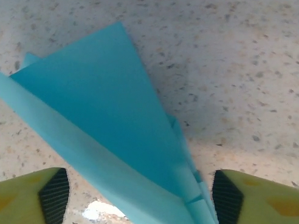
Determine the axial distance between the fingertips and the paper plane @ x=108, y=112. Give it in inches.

1.6 inches

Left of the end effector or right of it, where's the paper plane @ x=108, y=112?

Left

